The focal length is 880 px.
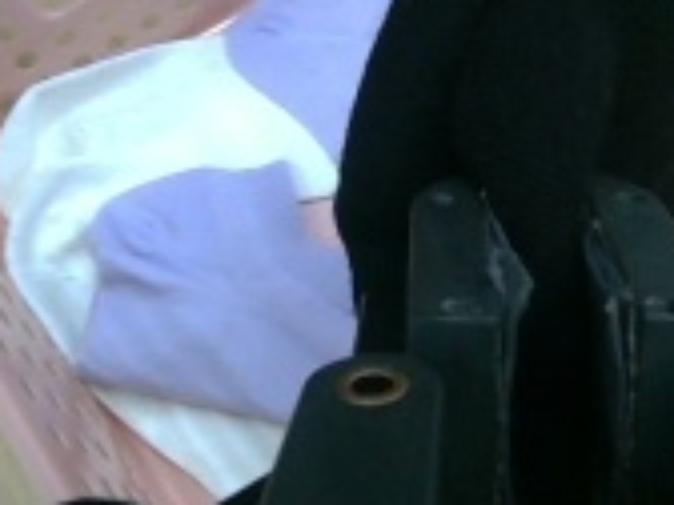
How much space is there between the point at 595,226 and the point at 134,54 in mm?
283

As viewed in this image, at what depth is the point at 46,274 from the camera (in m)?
0.312

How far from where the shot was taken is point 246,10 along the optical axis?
14.16 inches

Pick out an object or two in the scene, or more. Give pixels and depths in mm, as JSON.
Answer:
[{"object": "purple sock", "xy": [206, 290], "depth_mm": 300}, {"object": "bunched black sock", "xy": [547, 94], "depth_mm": 94}]

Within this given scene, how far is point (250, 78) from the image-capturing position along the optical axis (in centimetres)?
34.4

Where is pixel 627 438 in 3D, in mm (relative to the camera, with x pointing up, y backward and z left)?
(-17, -76, -26)

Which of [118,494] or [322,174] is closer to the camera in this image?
[118,494]

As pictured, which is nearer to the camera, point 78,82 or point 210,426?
point 210,426

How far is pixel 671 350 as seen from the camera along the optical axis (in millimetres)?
73

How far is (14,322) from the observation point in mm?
275

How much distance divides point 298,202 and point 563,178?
231 mm

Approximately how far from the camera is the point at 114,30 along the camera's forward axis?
0.333 meters

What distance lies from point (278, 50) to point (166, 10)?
0.146 ft

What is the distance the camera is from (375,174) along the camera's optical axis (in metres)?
0.121

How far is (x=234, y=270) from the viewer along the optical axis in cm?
30.4

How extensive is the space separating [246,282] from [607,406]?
231 millimetres

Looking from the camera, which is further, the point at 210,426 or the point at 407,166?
the point at 210,426

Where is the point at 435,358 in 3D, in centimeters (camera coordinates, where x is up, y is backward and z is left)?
(-0.9, -7.7, -0.9)
